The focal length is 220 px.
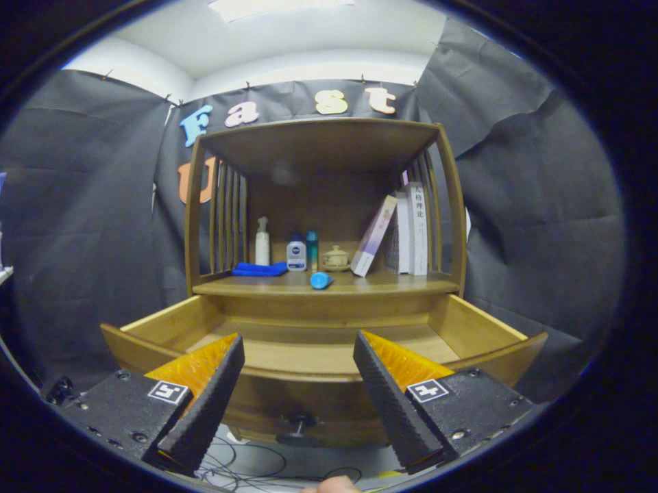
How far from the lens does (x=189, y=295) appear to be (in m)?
0.366

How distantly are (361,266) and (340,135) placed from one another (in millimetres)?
361

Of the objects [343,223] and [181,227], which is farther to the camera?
[181,227]

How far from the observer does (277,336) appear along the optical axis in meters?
0.413

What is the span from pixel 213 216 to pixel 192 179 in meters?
0.130

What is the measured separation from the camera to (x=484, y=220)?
2.655 feet

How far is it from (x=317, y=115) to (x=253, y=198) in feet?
2.763

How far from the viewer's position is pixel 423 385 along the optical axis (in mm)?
69

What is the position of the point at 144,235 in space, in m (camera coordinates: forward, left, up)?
(0.903, 1.007, 0.079)

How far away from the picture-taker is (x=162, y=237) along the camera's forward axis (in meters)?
0.989

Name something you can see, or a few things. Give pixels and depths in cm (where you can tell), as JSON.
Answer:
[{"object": "folded blue cloth", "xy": [259, 269], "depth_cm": 57.3}, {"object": "small beige lidded pot", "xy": [335, 258], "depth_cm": 64.0}, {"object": "white spray bottle", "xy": [262, 242], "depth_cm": 67.1}, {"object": "countertop", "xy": [392, 282]}, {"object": "small white bottle", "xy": [296, 253], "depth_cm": 67.5}, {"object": "dark knob", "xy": [300, 424]}]

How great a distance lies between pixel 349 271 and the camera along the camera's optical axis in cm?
65.3

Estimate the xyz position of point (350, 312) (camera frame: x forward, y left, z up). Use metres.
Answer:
(0.461, -0.050, -0.164)

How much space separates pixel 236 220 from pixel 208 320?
35.4 cm

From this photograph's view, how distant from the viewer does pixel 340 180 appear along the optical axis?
71.4cm

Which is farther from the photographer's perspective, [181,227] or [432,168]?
[181,227]

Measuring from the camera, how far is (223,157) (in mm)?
499

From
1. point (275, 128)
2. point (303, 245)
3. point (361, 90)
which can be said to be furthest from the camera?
point (361, 90)
